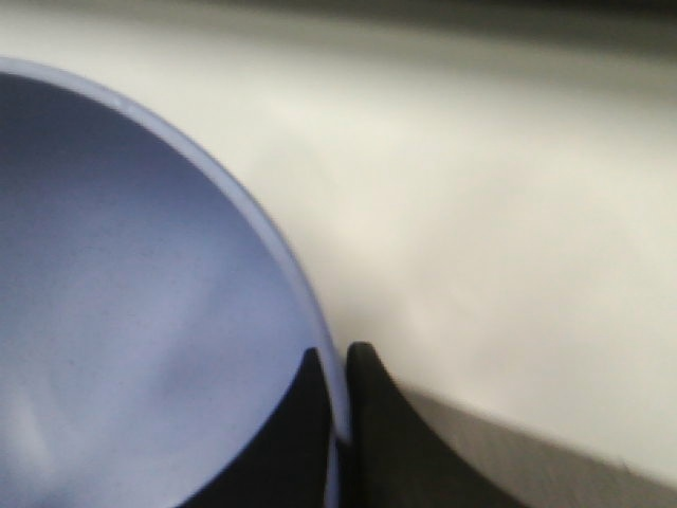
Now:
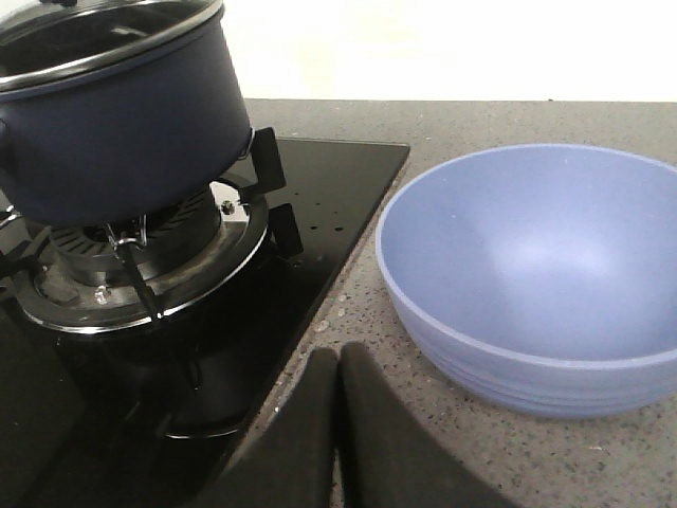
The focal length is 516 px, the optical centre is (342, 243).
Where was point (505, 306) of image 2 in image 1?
out of view
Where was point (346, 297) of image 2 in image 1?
out of view
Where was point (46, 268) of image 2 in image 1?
out of view
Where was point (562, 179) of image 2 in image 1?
out of view
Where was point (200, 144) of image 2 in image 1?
out of view
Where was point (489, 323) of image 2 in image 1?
out of view
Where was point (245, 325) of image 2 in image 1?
out of view
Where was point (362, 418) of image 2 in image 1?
on the gripper
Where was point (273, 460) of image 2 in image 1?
on the gripper
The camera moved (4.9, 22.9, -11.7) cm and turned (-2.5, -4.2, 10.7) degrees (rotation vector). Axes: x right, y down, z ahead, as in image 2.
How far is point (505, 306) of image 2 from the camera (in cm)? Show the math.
Match in image 1: out of view, so can't triangulate
Depth ≈ 27.7 cm
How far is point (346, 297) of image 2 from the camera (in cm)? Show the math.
Match in image 1: out of view, so can't triangulate
Depth ≈ 31.0 cm
